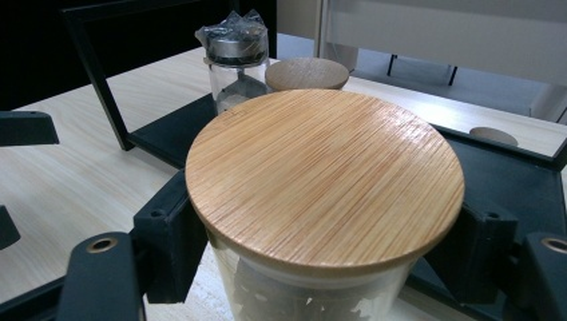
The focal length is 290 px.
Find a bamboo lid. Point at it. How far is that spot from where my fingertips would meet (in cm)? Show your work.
Where the fingertips would meet: pixel (306, 177), depth ≈ 11.2 cm
Bamboo lid: pixel (325, 177), depth ≈ 5.8 cm
Forward = object depth - fingertip depth = 5.8 - 11.2 = -5.4 cm
Right of the fingertips ≈ 0.0 cm
Down from the fingertips ≈ -0.3 cm
Distance = √(forward² + right² + down²) = √((-5.4)² + 0.0² + (-0.3)²) = 5.4 cm
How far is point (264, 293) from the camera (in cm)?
6.2
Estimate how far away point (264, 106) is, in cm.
7.8
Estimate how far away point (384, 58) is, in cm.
239.7
